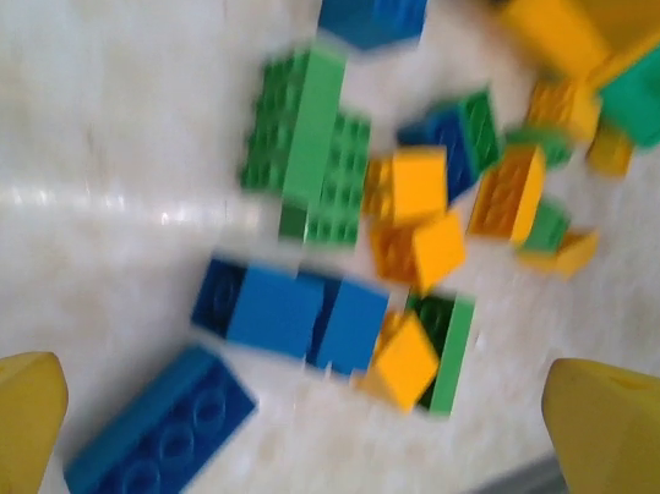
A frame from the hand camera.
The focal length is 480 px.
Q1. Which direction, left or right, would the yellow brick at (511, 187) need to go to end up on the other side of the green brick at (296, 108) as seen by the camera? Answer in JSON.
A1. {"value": "left"}

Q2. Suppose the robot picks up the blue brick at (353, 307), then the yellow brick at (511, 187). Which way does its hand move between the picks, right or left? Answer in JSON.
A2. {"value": "right"}

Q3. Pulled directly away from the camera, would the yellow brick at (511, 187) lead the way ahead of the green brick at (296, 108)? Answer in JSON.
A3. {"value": "yes"}

